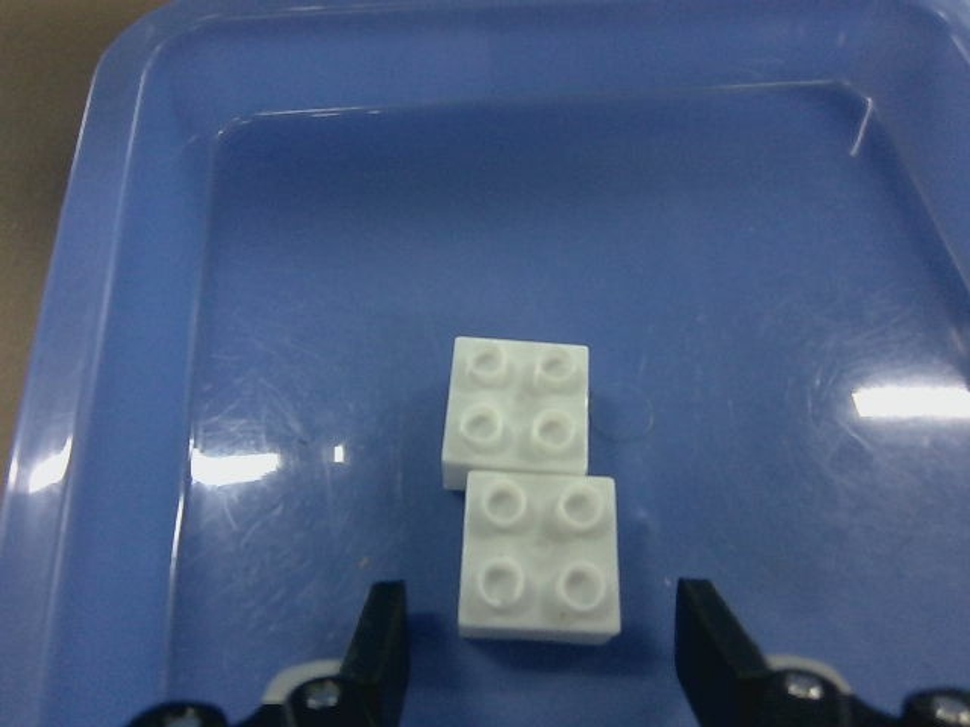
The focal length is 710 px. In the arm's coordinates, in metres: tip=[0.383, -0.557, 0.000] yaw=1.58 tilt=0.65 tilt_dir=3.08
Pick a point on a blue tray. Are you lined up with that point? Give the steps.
Blue tray: at (90, 302)
Going straight down, the gripper lands at: (540, 617)
Gap right in the picture ≈ -0.102 m
Gap up in the picture ≈ 0.063 m
Picture right, in the arm's axes = (cos(yaw), sin(yaw)) = (cos(1.58), sin(1.58)) = (-0.009, 1.000)
Picture up, in the arm's axes = (-sin(yaw), cos(yaw)) = (-1.000, -0.009)
Move = gap right * picture right + gap up * picture up = -0.102 * (-0.009, 1.000) + 0.063 * (-1.000, -0.009) = (-0.062, -0.103) m
New position = tip + move = (0.383, -0.557) + (-0.062, -0.103) = (0.321, -0.660) m
Length of the move = sqrt((-0.062)^2 + (-0.103)^2) = 0.120 m
Lined up (within 0.02 m)? 0.120 >= 0.02, so no
